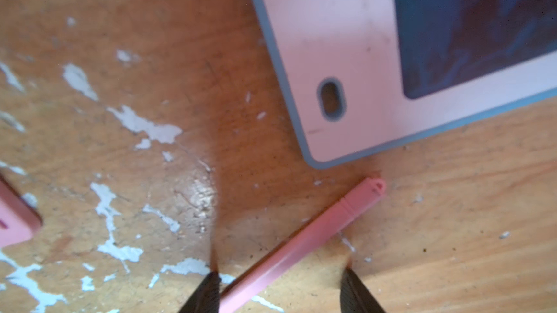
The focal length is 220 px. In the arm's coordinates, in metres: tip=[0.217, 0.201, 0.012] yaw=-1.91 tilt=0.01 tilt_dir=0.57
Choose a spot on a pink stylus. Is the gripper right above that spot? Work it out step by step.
Pink stylus: pixel (300, 245)
Where the gripper would land: (284, 283)
Error right in the image: about 0.006 m
Error up in the image: about 0.022 m
Image right, in the arm's axes = (cos(yaw), sin(yaw)) = (cos(-1.91), sin(-1.91)) = (-0.333, -0.943)
Image up, in the arm's axes = (-sin(yaw), cos(yaw)) = (0.943, -0.333)
Move = error right * image right + error up * image up = 0.006 * (-0.333, -0.943) + 0.022 * (0.943, -0.333) = (0.019, -0.013) m
New position = tip + move = (0.217, 0.201) + (0.019, -0.013) = (0.236, 0.188) m
Distance to move = sqrt(0.019^2 + (-0.013)^2) = 0.023 m
Lined up (within 0.02 m)? 0.023 >= 0.02, so no
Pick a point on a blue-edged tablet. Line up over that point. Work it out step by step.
Blue-edged tablet: pixel (347, 54)
Where the gripper would land: (284, 283)
Error right in the image: about 0.014 m
Error up in the image: about 0.086 m
Image right, in the arm's axes = (cos(yaw), sin(yaw)) = (cos(-1.91), sin(-1.91)) = (-0.333, -0.943)
Image up, in the arm's axes = (-sin(yaw), cos(yaw)) = (0.943, -0.333)
Move = error right * image right + error up * image up = 0.014 * (-0.333, -0.943) + 0.086 * (0.943, -0.333) = (0.076, -0.042) m
New position = tip + move = (0.217, 0.201) + (0.076, -0.042) = (0.293, 0.159) m
Distance to move = sqrt(0.076^2 + (-0.042)^2) = 0.087 m
Lined up before moving (within 0.02 m)? 0.087 >= 0.02, so no
